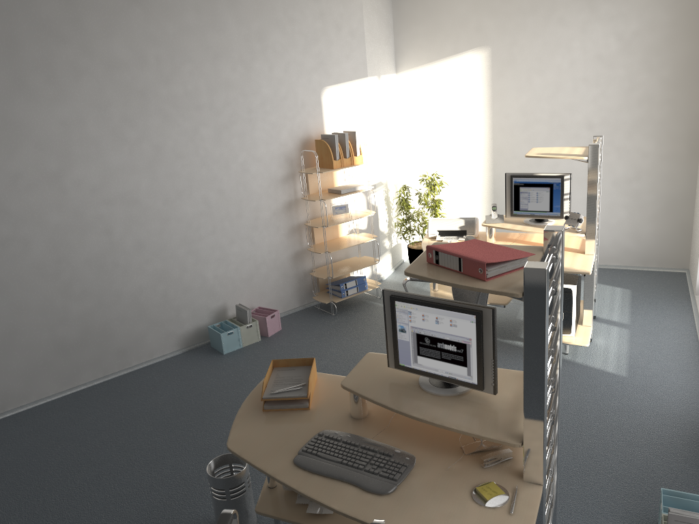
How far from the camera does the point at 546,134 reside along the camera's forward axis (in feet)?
20.5

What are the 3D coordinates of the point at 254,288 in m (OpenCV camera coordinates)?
(-0.89, 0.25, 5.66)

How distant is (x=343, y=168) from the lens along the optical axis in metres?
5.52

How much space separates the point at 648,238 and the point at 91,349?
17.5ft

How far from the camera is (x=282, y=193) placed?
18.6ft

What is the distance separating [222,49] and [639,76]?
152 inches

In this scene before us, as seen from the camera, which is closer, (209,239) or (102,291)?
(102,291)

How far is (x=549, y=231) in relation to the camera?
7.80 feet

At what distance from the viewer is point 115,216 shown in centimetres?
473

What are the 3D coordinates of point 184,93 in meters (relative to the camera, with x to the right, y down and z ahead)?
(-1.33, -1.37, 4.90)

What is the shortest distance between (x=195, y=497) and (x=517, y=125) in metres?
4.79

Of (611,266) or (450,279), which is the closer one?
(450,279)

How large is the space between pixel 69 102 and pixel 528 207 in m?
3.61

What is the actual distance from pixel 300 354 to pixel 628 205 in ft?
12.0

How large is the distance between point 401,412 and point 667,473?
1.81 metres

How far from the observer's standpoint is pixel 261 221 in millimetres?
5570

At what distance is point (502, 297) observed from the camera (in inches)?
202

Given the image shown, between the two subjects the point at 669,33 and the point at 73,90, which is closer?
the point at 73,90

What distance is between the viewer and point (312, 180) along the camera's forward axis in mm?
5758

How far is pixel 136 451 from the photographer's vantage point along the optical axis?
3919 millimetres

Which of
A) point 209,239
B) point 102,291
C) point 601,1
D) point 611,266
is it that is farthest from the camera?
point 611,266

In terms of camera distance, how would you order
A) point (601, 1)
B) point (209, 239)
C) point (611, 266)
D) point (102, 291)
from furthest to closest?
point (611, 266), point (601, 1), point (209, 239), point (102, 291)

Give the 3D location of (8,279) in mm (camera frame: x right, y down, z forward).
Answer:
(-2451, 125, 4352)
